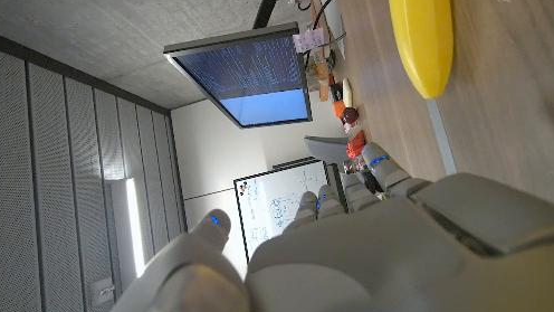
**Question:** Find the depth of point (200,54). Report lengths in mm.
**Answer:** I'd estimate 674 mm.

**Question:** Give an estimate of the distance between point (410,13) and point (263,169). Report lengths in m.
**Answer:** Close to 2.129 m.

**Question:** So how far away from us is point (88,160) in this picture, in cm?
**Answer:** It's about 154.8 cm away.

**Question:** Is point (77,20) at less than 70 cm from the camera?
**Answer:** No

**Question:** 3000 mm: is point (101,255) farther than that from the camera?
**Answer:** No

